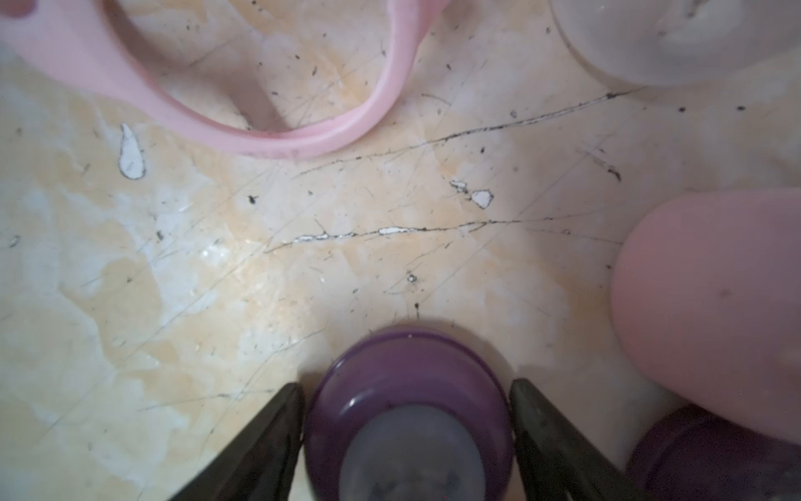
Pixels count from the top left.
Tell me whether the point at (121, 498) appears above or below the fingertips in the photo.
The point at (121, 498) appears below the fingertips in the photo.
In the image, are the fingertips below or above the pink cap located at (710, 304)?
The fingertips appear below the pink cap located at (710, 304) in the image.
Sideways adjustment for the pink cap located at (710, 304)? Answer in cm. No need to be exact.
Roughly 8 cm to the right.
